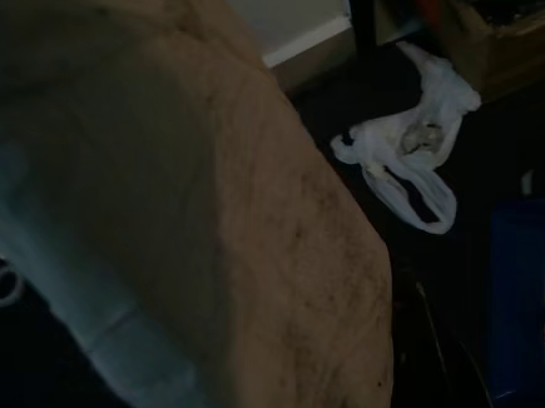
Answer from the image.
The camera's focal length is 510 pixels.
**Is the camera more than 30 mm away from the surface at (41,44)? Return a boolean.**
True

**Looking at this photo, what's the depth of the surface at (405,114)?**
639 mm.

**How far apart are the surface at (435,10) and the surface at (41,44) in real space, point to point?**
621 mm.

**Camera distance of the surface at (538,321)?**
554 mm.

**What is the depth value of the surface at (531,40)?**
525 mm.

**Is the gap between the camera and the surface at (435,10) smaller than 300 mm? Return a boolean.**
False

